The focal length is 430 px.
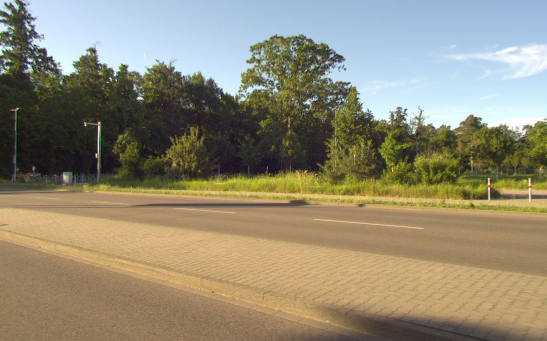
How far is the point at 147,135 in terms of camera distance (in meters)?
77.7

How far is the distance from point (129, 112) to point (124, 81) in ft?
22.9

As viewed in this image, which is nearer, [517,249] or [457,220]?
[517,249]

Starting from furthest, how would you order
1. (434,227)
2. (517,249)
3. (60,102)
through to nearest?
(60,102)
(434,227)
(517,249)

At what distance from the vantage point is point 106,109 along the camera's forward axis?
234 feet

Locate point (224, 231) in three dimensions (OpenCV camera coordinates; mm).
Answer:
(-1199, 1426, 10485)

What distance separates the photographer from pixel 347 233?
9941mm

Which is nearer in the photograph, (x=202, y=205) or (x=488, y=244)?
(x=488, y=244)

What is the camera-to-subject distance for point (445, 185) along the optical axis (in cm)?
2248

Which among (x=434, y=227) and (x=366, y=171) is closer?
(x=434, y=227)

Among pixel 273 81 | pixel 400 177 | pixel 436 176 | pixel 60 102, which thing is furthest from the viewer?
pixel 273 81

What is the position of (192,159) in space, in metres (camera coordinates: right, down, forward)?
(-6.91, -0.95, 36.89)

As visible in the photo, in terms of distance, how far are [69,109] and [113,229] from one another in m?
59.3

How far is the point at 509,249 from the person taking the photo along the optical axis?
7.66 m

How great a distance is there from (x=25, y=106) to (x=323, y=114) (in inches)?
1746

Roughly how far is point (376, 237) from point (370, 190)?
13025 mm

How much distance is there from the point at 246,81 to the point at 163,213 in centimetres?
5993

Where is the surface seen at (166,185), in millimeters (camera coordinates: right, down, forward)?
(-8729, 1186, 34759)

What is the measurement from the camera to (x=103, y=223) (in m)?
12.4

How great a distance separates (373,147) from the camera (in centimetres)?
2379

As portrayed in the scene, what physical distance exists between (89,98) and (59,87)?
545cm

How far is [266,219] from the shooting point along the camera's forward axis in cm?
1299

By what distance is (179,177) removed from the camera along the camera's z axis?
36225mm
